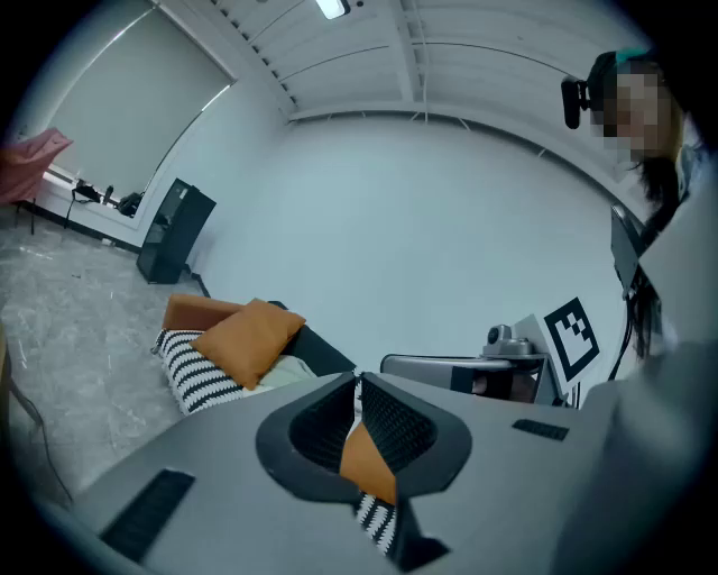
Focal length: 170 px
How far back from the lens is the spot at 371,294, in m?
1.001 m
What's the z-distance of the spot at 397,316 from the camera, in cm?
92.8 cm
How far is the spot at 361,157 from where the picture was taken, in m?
1.280 m
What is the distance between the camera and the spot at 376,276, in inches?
40.0 in
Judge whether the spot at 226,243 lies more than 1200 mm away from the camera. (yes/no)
Yes
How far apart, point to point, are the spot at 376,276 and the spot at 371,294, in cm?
11.3 cm
